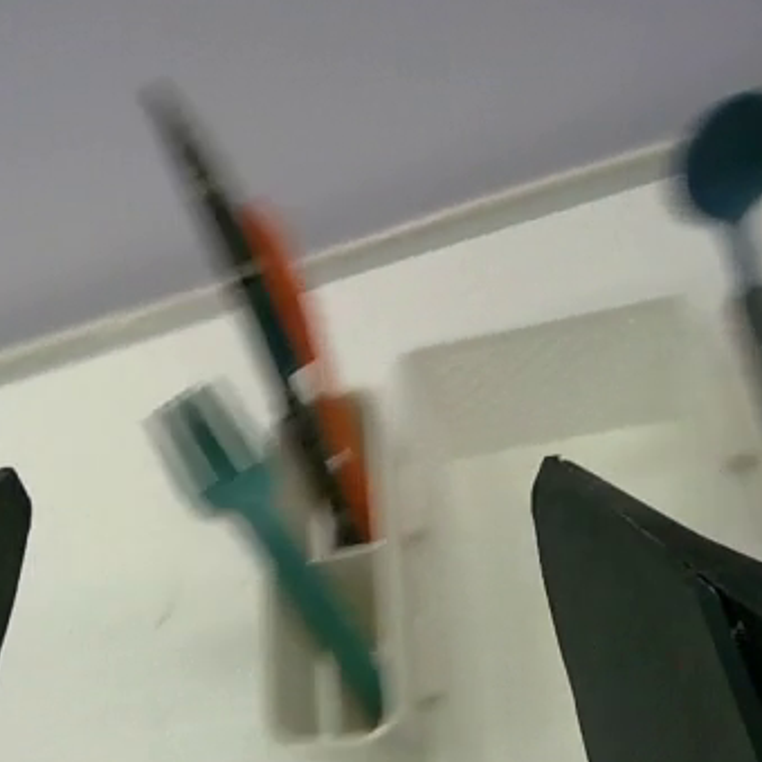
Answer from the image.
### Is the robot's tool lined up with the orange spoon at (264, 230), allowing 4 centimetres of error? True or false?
false

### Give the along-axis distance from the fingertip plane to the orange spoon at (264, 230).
roughly 154 millimetres

